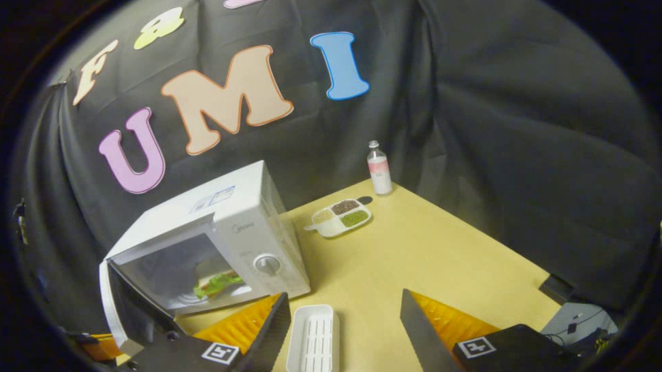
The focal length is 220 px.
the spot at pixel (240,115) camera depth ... 59.5 centimetres
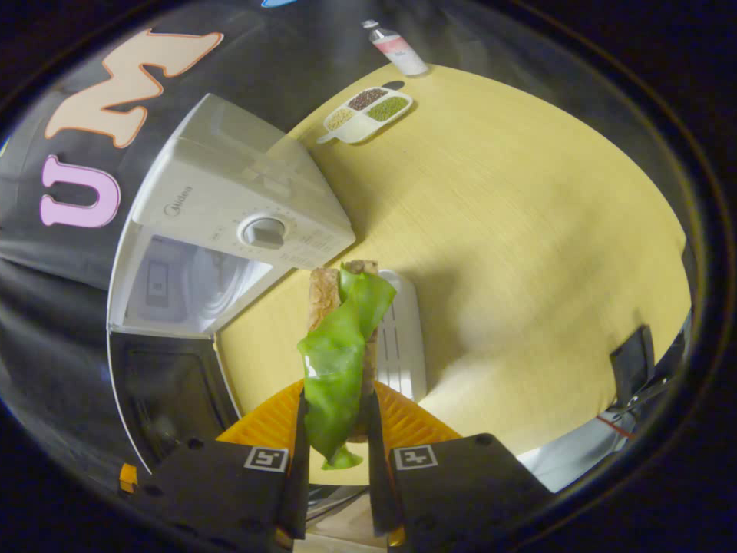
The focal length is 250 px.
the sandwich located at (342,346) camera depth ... 10.2 centimetres
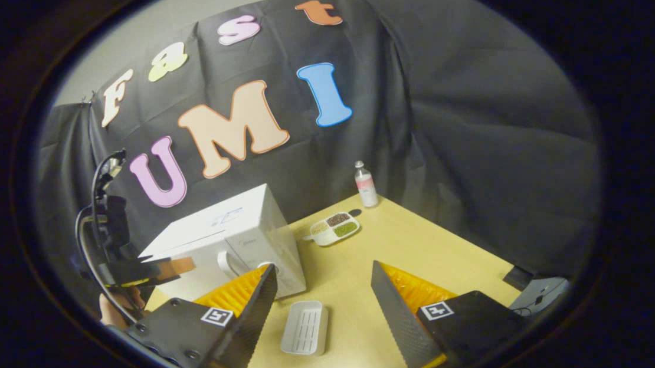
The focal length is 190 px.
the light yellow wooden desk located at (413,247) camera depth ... 42.1 centimetres
